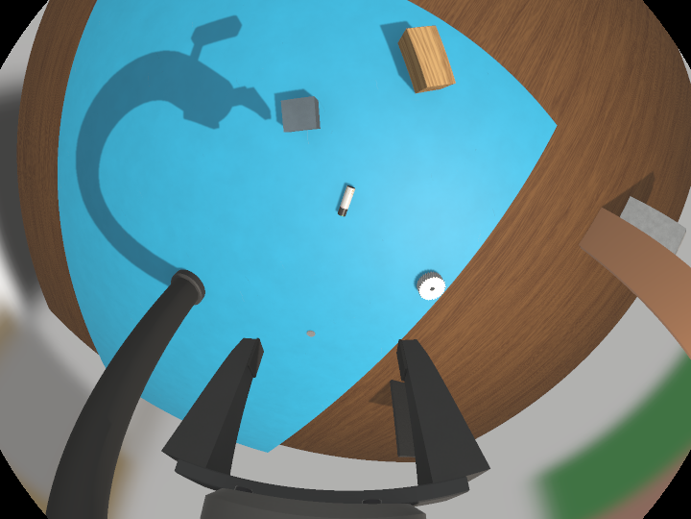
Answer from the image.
Of the cube located at [300, 113] and the gear located at [431, 285], the more remote from the camera is the gear.
Between the battery located at [345, 200] and the block located at [425, 59], the one more in the foreground is the block.
Of the spot at [222, 335] and the spot at [265, 398], the one sitting further away is the spot at [265, 398].
Of the spot at [331, 108] and the spot at [526, 232], the one in front from the camera's view is the spot at [331, 108].
The estimated depth of the spot at [104, 185] from the camera is 363 mm.
Measured from the camera, the spot at [451, 309] is 1722 mm away.
The distance from the camera to the spot at [335, 18] is 246 mm.
